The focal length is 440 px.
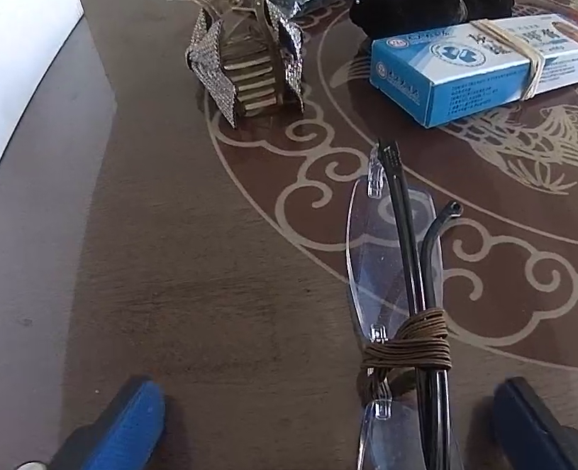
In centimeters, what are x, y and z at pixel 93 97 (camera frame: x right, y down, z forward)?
(-10.7, -7.5, 21.2)

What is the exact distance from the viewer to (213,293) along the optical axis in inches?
5.46

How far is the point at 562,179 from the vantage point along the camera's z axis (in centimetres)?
15.6

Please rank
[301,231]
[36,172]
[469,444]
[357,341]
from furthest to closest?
[36,172]
[301,231]
[357,341]
[469,444]

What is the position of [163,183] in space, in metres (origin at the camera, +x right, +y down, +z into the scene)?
(-0.050, -0.021, 0.169)

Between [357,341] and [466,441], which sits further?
[357,341]

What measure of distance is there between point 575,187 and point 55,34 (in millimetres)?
317

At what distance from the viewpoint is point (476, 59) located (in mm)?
162

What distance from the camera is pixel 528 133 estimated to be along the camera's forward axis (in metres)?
0.174

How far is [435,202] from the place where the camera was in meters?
0.153

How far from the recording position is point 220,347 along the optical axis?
12.8 cm

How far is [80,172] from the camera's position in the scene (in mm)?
178

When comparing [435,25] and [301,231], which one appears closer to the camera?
[301,231]

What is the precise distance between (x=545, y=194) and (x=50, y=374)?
0.637 ft

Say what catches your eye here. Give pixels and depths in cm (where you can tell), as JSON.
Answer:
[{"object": "tabletop", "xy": [165, 282], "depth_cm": 14.2}, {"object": "folded rimless glasses", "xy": [410, 410]}]

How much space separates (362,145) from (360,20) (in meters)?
0.071

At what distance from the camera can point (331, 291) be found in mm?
136

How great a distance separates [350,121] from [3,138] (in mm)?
179
